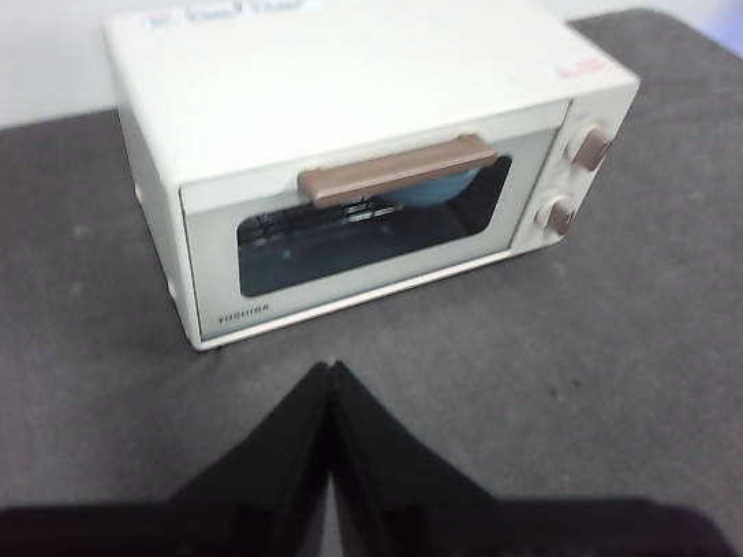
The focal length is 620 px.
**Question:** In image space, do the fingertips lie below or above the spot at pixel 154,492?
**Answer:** above

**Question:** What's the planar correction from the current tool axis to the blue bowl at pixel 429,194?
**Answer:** right: 77 millimeters / down: 50 millimeters

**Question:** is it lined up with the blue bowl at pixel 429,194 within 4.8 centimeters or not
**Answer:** no

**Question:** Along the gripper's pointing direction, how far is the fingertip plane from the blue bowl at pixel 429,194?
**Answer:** 358 millimeters

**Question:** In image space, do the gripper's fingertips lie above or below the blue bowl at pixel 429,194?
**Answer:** below

